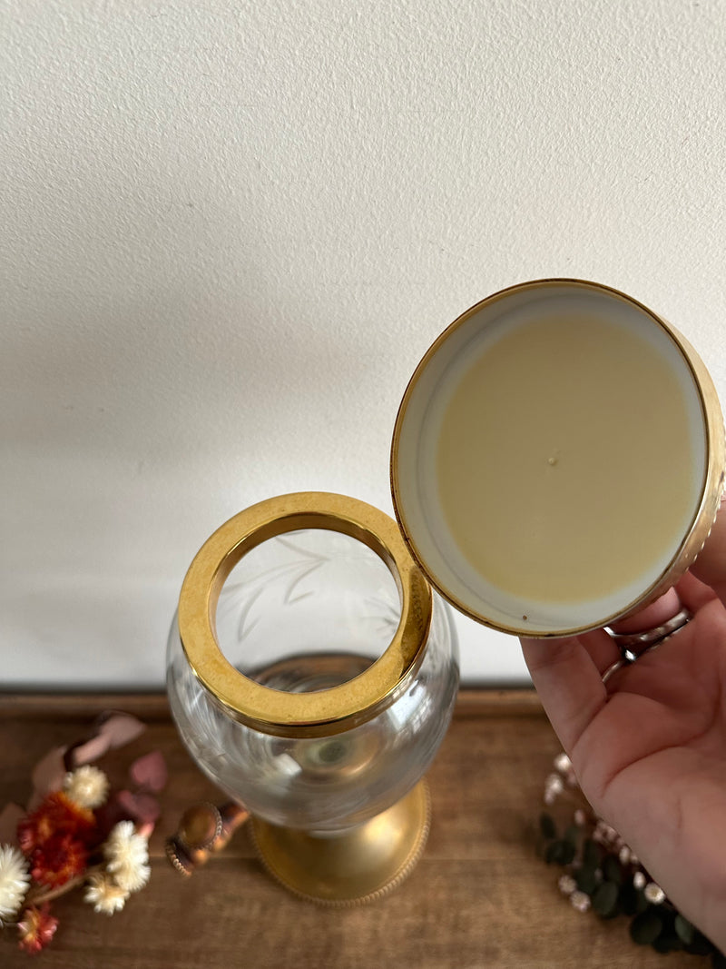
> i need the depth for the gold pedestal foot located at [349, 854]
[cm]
Approx. 39.4 centimetres
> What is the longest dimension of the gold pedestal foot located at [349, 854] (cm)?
Approx. 7.2 centimetres
